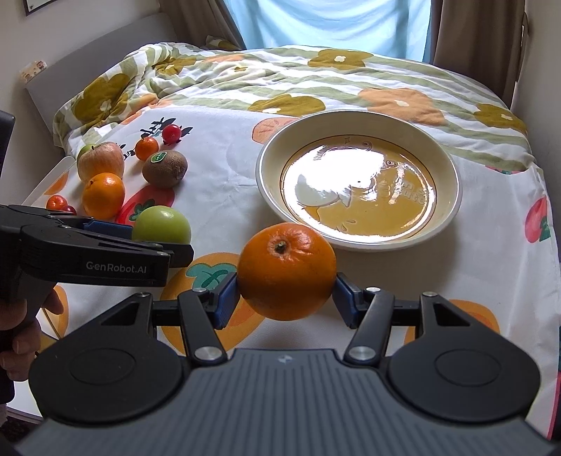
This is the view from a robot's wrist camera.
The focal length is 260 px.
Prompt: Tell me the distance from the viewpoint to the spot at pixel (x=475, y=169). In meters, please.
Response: 0.256

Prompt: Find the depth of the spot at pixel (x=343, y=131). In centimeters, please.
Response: 30.0

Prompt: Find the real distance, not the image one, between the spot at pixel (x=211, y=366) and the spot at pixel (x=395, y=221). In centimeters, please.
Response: 20.1

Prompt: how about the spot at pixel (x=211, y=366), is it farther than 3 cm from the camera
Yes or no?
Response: Yes.

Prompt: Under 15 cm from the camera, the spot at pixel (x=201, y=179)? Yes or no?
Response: No.

